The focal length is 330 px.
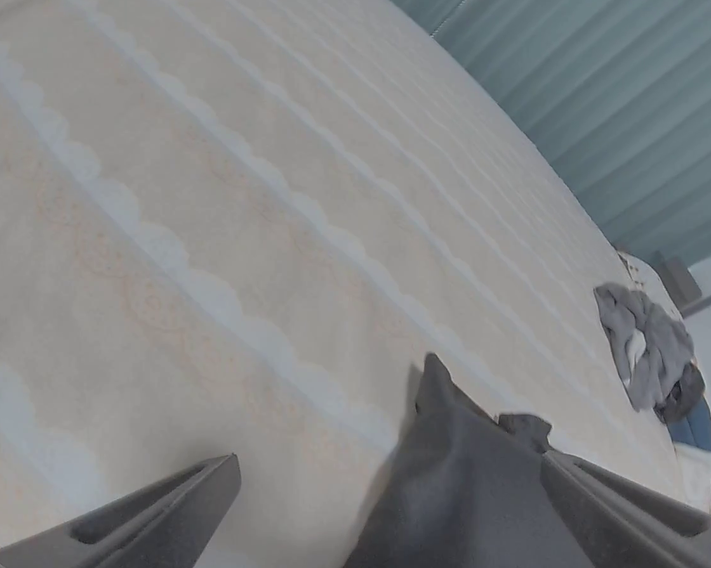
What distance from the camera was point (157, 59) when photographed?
17.0cm

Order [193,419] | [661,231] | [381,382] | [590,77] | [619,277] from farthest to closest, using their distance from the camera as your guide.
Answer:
1. [661,231]
2. [590,77]
3. [619,277]
4. [381,382]
5. [193,419]

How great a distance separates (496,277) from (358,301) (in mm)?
161

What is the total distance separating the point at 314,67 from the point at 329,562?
1.164 ft

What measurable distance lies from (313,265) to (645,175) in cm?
172.8

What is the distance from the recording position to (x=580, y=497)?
6.2 cm

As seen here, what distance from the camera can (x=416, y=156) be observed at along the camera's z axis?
0.985 ft

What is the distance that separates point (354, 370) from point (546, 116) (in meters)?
1.57

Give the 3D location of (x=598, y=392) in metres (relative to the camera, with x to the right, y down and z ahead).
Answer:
(0.273, 0.121, 0.300)

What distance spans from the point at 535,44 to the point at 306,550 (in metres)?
1.65

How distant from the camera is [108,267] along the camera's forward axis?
0.11 metres

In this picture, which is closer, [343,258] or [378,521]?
[378,521]

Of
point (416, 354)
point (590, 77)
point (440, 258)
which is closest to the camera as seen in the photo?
point (416, 354)

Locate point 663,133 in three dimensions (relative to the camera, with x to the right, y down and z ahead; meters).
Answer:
(1.313, -0.684, 0.997)

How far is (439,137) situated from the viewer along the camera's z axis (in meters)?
0.37

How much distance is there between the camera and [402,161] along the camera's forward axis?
277 mm

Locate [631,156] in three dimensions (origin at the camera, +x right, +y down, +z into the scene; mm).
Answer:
(1220, -597, 1128)

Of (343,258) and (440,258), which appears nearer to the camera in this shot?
(343,258)

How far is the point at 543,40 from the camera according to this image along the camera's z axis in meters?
1.05

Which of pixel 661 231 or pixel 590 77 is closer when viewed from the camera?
pixel 590 77

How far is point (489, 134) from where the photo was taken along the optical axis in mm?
576

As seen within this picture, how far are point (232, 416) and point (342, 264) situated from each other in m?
0.10

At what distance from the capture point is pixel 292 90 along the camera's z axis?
0.24 m
